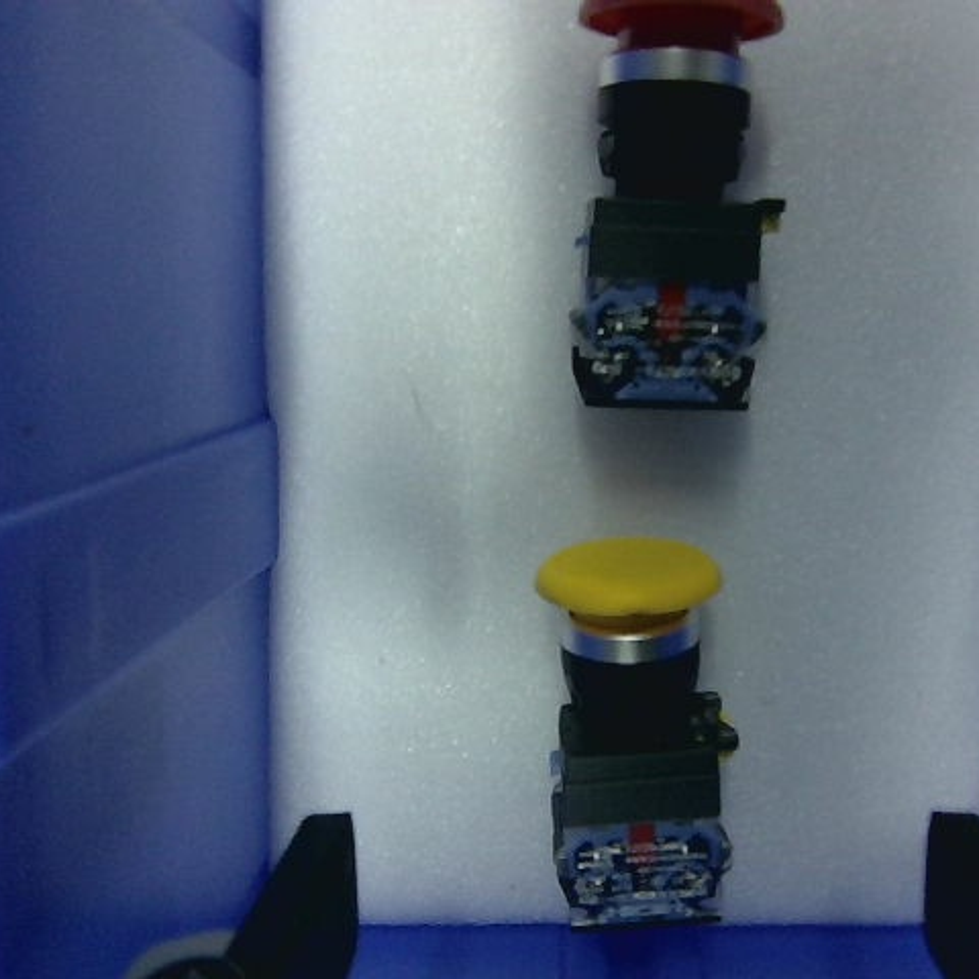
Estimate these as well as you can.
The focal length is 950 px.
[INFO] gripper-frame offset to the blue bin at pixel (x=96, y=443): 8.2 centimeters to the left, 6.7 centimeters up and 1.6 centimeters back.
